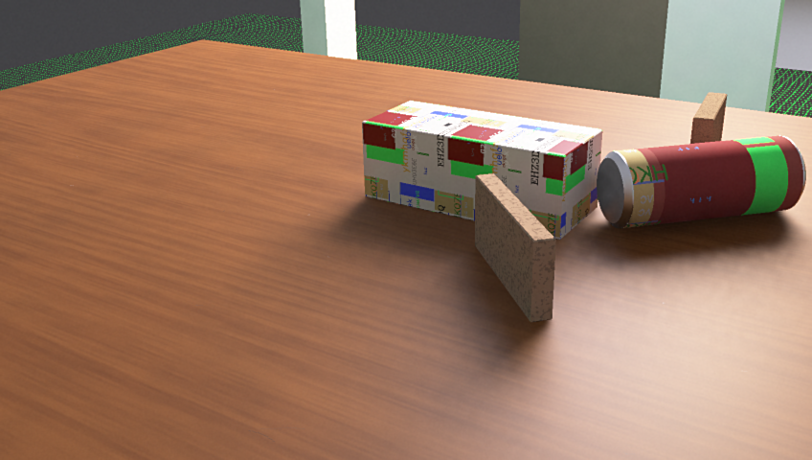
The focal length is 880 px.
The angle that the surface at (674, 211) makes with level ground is 68 deg.
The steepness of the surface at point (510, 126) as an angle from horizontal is 0 deg.
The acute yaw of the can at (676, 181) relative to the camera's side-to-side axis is 12 deg.
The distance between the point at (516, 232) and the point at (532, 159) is 0.099 m.
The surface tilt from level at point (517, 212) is 1 deg.
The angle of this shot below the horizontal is 24 deg.
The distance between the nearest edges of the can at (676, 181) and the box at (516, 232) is 0.085 m.
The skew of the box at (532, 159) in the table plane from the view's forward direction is 56 deg.
